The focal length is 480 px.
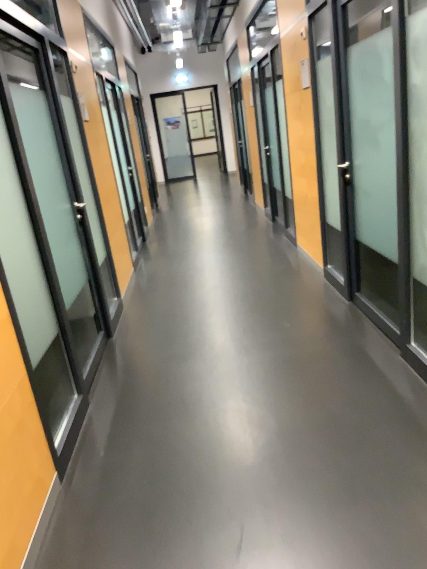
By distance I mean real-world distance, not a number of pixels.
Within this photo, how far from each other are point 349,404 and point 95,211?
2.33 m

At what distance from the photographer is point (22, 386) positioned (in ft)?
5.86

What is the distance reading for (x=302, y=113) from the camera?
4.32 meters

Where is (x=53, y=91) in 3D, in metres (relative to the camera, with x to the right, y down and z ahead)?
(-0.96, -1.12, 2.87)

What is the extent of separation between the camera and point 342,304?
11.8ft

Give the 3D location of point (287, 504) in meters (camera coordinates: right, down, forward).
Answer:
(0.28, 0.86, 1.82)

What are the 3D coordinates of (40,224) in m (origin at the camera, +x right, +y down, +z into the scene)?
(-0.83, -0.26, 2.29)

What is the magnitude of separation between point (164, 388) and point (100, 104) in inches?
104

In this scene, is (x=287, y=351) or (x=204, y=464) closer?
(x=204, y=464)

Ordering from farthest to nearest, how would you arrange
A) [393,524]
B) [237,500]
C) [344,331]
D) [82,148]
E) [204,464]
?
[82,148]
[344,331]
[204,464]
[237,500]
[393,524]

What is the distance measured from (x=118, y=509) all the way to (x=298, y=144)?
3.61 m

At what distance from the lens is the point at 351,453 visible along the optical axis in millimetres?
2039

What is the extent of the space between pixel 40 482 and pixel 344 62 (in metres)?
2.91

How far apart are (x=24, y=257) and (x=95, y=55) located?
10.1ft

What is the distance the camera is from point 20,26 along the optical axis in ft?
7.75

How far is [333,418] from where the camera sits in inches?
90.3

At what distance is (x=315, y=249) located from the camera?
4.48m

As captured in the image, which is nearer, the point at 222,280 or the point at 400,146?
the point at 400,146

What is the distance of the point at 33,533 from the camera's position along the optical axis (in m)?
1.74

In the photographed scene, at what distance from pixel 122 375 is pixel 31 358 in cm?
105

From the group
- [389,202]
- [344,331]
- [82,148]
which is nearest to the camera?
[389,202]

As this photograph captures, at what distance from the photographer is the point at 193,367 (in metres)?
2.98

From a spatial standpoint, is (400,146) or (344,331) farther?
(344,331)
